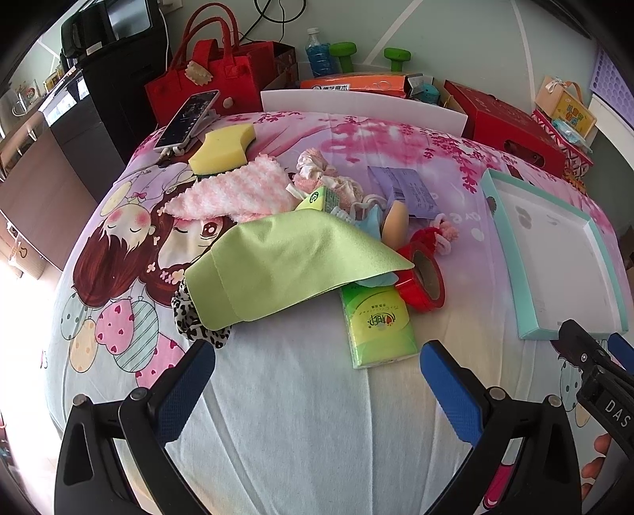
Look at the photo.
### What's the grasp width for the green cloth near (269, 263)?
63 mm

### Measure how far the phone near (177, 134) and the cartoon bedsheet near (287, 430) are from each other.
448 mm

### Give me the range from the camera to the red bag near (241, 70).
329 mm

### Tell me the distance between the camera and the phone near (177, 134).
320 mm

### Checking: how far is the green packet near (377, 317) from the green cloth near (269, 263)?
86 mm

